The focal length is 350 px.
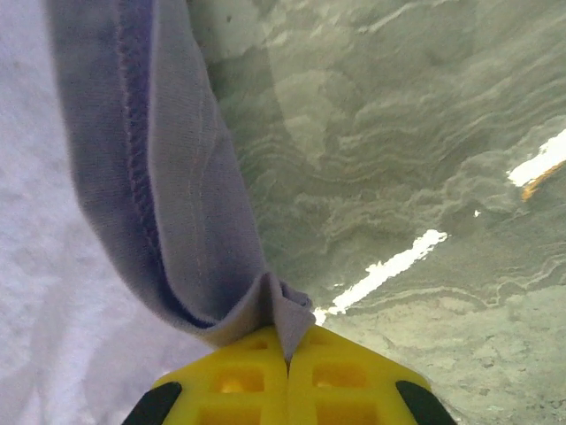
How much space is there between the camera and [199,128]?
101mm

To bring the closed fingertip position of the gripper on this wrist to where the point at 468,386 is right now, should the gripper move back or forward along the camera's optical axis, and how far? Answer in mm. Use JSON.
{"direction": "forward", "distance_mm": 29}

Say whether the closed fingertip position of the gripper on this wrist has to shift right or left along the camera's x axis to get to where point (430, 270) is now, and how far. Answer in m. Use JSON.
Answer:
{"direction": "right", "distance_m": 0.045}

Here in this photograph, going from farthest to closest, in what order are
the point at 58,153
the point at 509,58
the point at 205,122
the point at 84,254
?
the point at 84,254, the point at 58,153, the point at 205,122, the point at 509,58

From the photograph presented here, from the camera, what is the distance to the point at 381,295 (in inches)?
4.63

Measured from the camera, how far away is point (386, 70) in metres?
0.090

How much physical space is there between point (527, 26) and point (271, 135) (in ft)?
0.223

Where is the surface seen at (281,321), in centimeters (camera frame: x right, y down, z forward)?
(-0.1, 2.6, 8.3)

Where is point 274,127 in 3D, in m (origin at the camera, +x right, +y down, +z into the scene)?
(-0.003, -0.026, 0.105)

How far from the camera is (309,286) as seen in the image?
0.124 meters

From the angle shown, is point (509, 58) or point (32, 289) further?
point (32, 289)

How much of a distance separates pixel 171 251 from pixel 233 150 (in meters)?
0.036

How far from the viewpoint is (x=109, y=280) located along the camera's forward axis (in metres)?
0.157

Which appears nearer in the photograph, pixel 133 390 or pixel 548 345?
pixel 548 345

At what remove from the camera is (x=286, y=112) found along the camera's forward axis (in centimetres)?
10.2

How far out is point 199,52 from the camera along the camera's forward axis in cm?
9.7

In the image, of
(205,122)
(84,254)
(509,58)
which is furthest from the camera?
(84,254)

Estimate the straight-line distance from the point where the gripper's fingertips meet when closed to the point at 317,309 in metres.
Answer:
0.036

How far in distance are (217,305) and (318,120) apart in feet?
0.203

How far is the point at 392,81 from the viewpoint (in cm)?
9.0

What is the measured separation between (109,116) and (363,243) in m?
0.089

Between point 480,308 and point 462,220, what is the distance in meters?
0.032

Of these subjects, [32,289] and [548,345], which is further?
[32,289]

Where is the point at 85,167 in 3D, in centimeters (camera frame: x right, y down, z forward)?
(-6.1, -1.4, 10.4)

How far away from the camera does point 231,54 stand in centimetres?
9.9

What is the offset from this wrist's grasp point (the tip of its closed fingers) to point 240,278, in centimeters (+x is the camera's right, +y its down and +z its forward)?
(-1.5, -1.5, 1.5)
